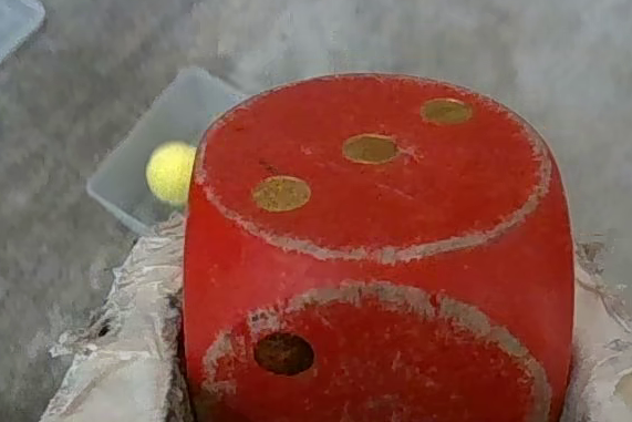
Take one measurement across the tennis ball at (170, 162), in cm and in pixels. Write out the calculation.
True span ≈ 6.5 cm
Opposite edges: (163, 201), (175, 141)
Span in the image = √((175 − 163)² + (201 − 141)²) = 61 px
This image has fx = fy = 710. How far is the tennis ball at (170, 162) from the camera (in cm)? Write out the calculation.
Depth = focal length × true span / span in the image = 710 × 6.5 / 61 = 75.7 cm
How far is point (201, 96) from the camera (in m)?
0.85
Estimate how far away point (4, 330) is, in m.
0.76
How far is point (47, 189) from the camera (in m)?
0.82
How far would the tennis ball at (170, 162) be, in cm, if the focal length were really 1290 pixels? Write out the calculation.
Depth = focal length × true span / span in the image = 1290 × 6.5 / 61 = 137.5 cm
